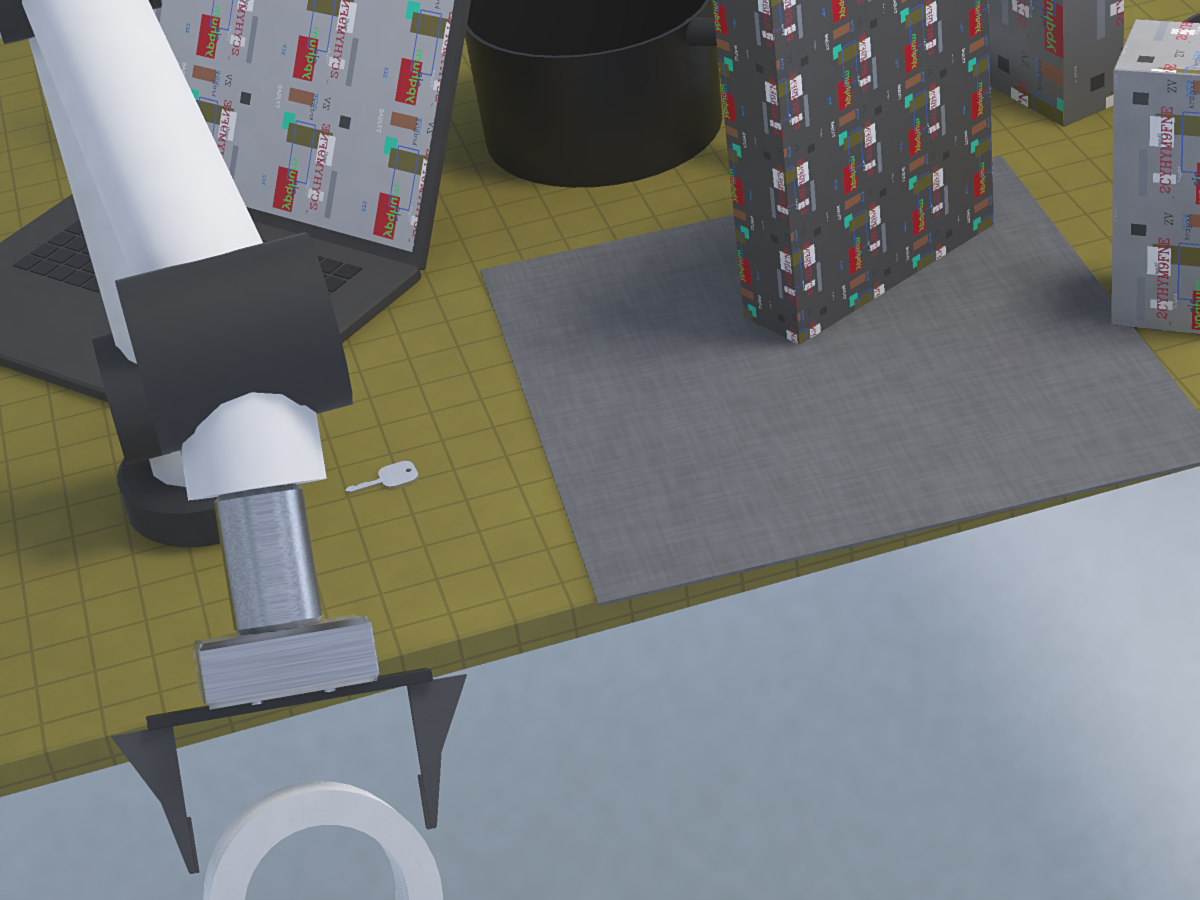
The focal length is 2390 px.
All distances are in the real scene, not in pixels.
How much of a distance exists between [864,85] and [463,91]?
528 mm

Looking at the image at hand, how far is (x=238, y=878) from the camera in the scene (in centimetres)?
109.0

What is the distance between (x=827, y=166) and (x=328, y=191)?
42.3 cm

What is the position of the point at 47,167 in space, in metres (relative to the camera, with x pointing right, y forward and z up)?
(-0.464, 2.004, 0.237)

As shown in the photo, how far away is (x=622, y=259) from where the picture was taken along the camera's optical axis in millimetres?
1772

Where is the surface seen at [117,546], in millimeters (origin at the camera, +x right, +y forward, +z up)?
(-316, 1563, -63)

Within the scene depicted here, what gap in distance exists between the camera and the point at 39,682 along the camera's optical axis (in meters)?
1.460

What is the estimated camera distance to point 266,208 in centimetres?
185.6

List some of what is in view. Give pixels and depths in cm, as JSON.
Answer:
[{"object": "pot", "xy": [594, 94], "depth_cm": 181.8}]

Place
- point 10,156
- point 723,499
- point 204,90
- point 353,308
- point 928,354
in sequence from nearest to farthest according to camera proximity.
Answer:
point 723,499
point 928,354
point 353,308
point 204,90
point 10,156

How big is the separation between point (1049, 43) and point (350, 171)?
0.543 m

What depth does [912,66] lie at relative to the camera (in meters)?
1.617

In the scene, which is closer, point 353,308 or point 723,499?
point 723,499

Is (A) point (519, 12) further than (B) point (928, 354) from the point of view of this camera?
Yes

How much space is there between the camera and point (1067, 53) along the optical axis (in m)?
1.822

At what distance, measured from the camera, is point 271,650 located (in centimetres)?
109.4

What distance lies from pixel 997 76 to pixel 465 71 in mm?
459

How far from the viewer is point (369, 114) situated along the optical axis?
179.5 centimetres
